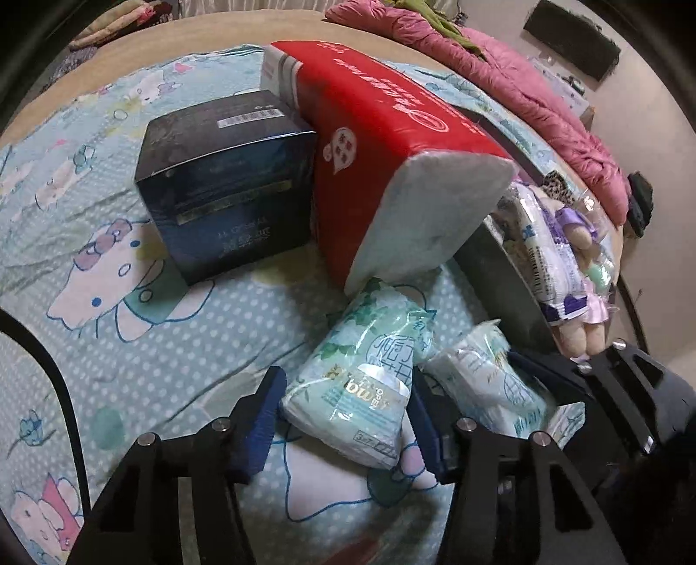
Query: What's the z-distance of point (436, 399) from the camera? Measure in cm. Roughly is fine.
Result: Estimated at 9 cm.
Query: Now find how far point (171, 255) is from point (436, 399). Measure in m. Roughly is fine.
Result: About 0.13 m.
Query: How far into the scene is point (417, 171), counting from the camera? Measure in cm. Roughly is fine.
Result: Looks like 7 cm.
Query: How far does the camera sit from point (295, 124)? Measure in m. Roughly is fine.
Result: 0.09 m from the camera.
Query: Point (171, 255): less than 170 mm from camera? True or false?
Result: True
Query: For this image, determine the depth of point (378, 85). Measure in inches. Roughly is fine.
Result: About 3 in from the camera.
